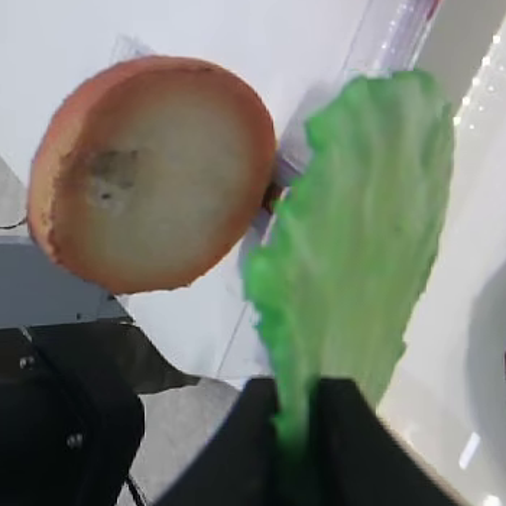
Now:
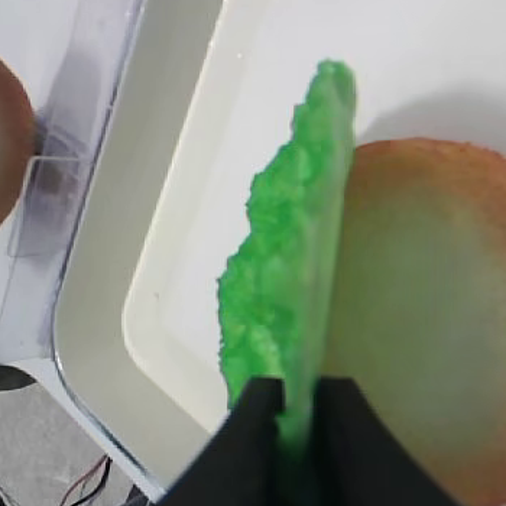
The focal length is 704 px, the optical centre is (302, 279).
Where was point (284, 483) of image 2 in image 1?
on the gripper
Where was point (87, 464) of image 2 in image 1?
hidden
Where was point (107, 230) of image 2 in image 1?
hidden
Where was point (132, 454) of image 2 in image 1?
hidden
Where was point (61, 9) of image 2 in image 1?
[307, 47]
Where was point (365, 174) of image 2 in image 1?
out of view
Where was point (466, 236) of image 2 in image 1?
out of view
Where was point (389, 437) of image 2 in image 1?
on the gripper
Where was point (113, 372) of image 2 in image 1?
hidden
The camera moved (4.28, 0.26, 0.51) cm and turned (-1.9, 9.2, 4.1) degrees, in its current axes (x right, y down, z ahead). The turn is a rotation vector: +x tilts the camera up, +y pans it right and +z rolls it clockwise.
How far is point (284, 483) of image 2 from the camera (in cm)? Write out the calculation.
Same point in image 1: it moves with the camera, so can't triangulate
Depth by eye ≈ 10.6 cm
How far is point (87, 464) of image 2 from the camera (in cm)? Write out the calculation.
Same point in image 1: hidden, so can't triangulate
Depth by eye ≈ 180.0 cm
